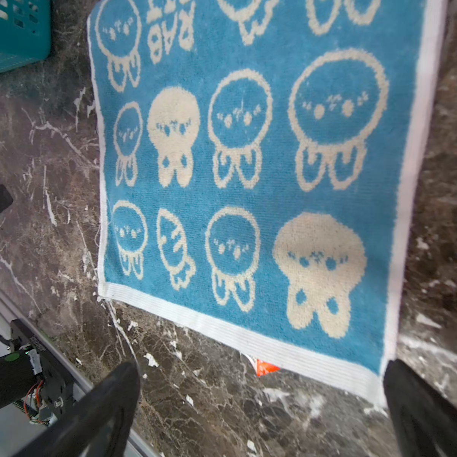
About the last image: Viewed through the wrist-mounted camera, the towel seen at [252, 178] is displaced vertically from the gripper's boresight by 4.2 centimeters up.
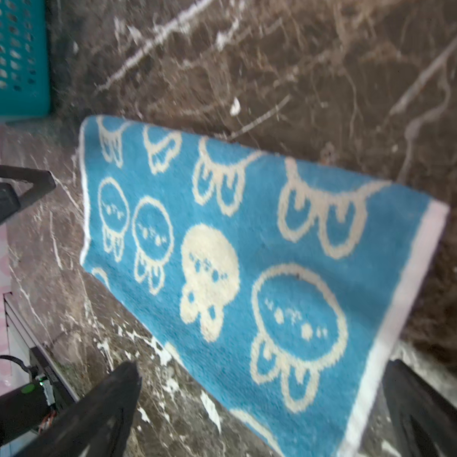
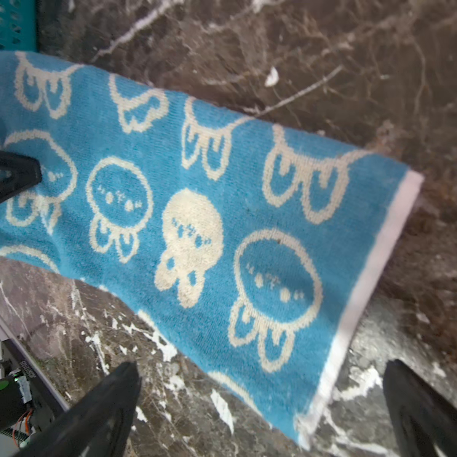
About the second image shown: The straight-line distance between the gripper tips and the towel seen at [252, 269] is 5.3 centimeters.
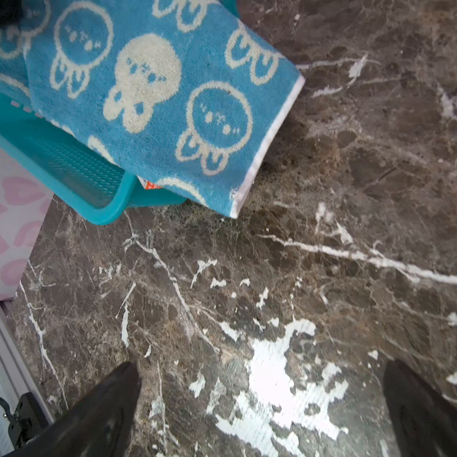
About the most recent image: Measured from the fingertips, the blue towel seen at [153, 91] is 21.1 centimeters away.
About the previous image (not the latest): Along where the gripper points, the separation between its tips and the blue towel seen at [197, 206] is 7.5 centimeters.
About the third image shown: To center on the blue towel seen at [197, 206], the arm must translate left.
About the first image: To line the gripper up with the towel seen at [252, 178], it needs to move 0.3 centimeters left.
